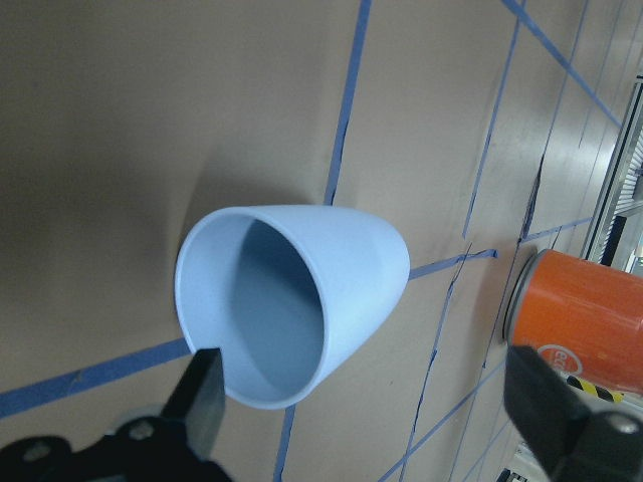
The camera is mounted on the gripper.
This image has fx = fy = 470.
1. How far is pixel (192, 297) from me, looking through this camera?
a) 0.303m
b) 0.207m
c) 0.445m
b)
2. Depth estimate for pixel (100, 368), please.
a) 0.187m
b) 1.039m
c) 0.586m
d) 0.331m
a)
3. Find the depth of pixel (208, 73).
a) 0.187m
b) 0.089m
c) 0.043m
a)
